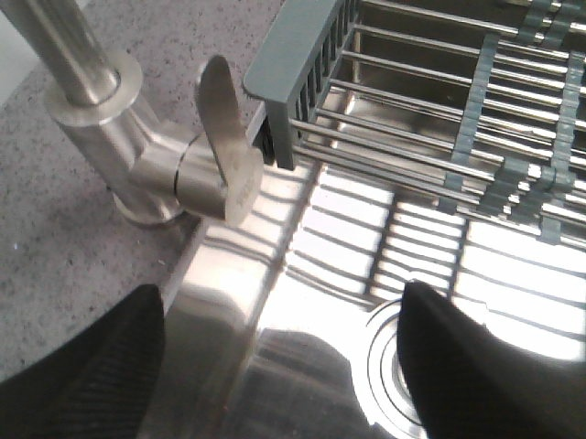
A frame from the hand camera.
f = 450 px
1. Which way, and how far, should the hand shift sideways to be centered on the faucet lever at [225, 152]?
Close to 23mm left.
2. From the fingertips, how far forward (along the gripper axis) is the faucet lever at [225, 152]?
About 93mm along the axis.
